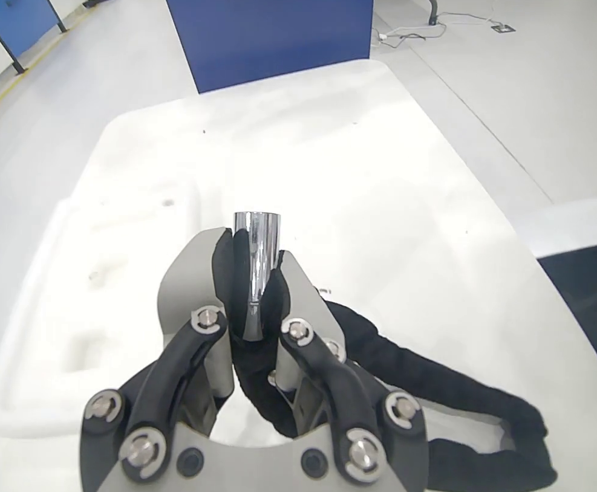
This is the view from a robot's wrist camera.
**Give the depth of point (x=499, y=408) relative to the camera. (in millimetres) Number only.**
218

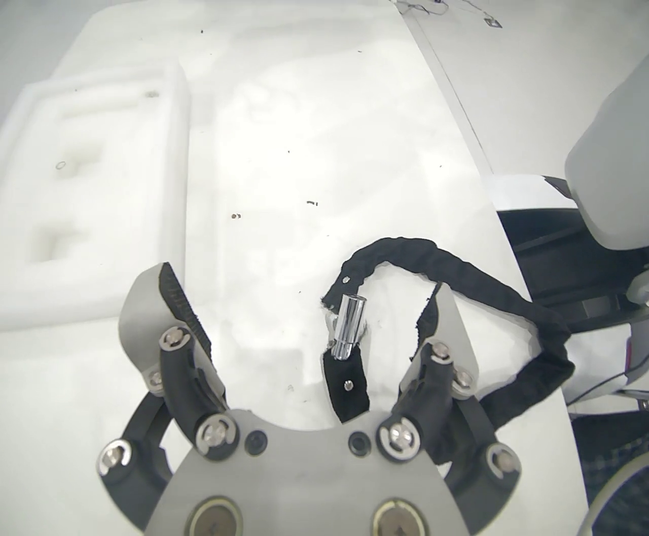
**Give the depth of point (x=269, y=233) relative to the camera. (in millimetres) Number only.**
243

